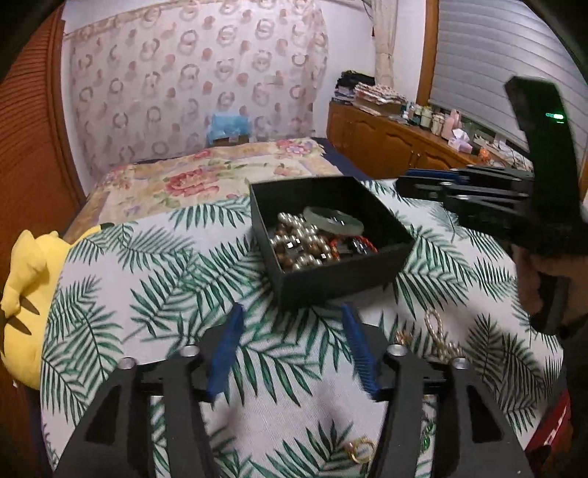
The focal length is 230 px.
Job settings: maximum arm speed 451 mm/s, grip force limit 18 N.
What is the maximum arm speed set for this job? 451 mm/s
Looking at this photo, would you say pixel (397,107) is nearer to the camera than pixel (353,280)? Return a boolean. False
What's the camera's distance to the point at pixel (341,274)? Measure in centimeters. The camera is 17.2 cm from the point at pixel (341,274).
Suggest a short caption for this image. Sorting trinkets on a leafy tabletop
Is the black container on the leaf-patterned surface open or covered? Open
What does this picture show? A bedroom scene where a black open bin holding jewellery-like items sits on a leaf-patterned surface, with a few more pieces lying beside it and dark gripper parts in the foreground.
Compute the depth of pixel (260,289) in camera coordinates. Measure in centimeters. Roughly 20.6 cm.
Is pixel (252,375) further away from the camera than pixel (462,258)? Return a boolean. False
